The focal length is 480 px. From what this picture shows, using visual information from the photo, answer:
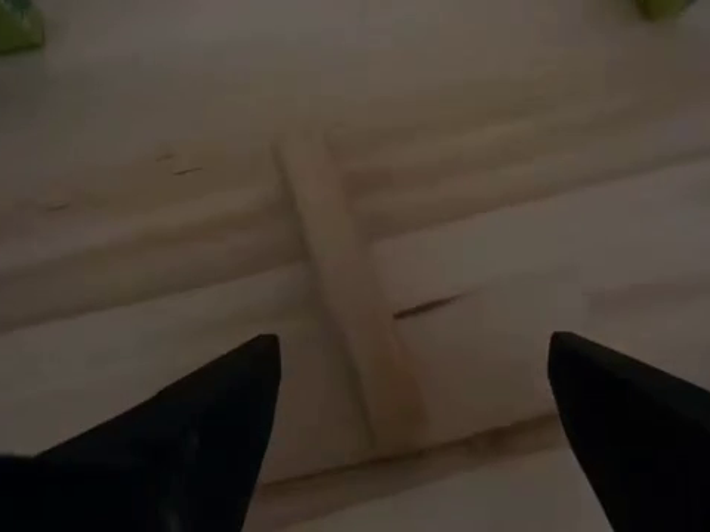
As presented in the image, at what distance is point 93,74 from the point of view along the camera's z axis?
0.14 metres

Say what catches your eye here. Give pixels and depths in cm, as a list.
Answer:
- plain wooden block (355, 319): 13.3 cm

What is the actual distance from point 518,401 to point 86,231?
129 mm

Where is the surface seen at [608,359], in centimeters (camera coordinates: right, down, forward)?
(4.6, 1.7, 8.5)

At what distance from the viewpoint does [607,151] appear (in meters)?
0.14

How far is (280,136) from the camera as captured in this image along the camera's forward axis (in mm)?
137

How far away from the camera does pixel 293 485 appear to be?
0.13 m

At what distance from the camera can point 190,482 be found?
66 millimetres

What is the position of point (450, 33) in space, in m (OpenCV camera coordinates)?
(0.029, -0.070, 0.142)

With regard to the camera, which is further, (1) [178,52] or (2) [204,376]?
(1) [178,52]

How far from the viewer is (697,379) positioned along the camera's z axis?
0.14 m

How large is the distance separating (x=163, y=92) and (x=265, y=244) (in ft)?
0.17

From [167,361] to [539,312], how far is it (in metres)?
0.10

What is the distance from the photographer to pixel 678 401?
0.07 meters

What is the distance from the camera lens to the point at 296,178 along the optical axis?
136 mm

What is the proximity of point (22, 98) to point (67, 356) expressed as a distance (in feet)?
0.24

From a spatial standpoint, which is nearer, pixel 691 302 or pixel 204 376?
pixel 204 376
